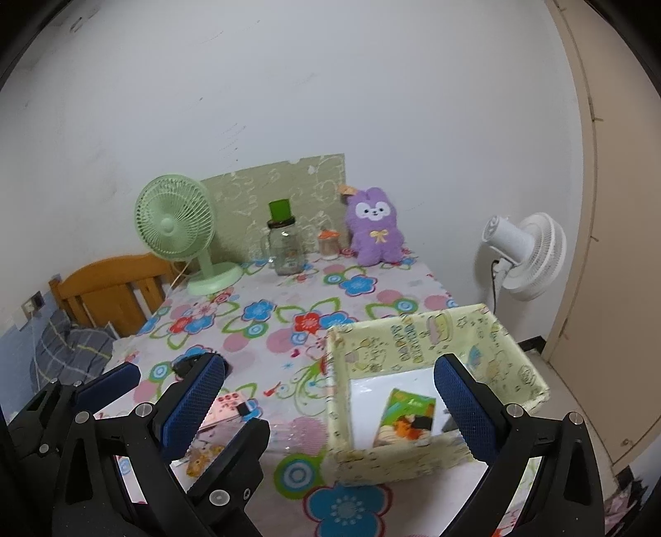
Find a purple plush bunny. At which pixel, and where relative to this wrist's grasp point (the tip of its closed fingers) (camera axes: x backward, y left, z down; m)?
(376, 226), offset (-0.482, -0.118, -0.175)

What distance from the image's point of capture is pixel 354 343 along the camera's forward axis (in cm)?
27.9

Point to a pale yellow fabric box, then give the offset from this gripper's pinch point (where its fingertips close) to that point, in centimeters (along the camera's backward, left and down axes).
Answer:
[417,335], offset (-14.8, -10.1, 2.4)

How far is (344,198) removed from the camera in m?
0.696

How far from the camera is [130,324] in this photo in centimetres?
82.3

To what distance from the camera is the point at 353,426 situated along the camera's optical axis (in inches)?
9.90

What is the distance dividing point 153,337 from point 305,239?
0.496 metres

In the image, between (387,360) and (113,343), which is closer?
(387,360)

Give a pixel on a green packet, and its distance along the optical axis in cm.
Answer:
[407, 417], 22.4 cm

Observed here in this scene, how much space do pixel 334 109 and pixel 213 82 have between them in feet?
1.200

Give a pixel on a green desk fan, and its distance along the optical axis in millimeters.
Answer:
[175, 225], 476 millimeters

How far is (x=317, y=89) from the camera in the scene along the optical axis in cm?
54.5

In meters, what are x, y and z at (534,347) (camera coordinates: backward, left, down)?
(-1.065, -1.172, 0.367)

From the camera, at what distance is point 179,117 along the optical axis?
1.768ft

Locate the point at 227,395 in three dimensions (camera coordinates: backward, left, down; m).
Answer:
(-0.304, 0.138, 0.153)

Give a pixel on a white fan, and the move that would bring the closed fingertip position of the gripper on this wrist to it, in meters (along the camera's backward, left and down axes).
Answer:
(524, 251), offset (-0.443, -0.565, -0.127)

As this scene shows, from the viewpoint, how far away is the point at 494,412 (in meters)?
0.061

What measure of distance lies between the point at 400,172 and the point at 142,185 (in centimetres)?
81.4

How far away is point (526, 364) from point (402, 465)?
5.77 inches

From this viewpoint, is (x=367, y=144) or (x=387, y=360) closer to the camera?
(x=387, y=360)

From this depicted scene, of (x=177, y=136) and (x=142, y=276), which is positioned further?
(x=142, y=276)

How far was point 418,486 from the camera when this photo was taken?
7.04 inches
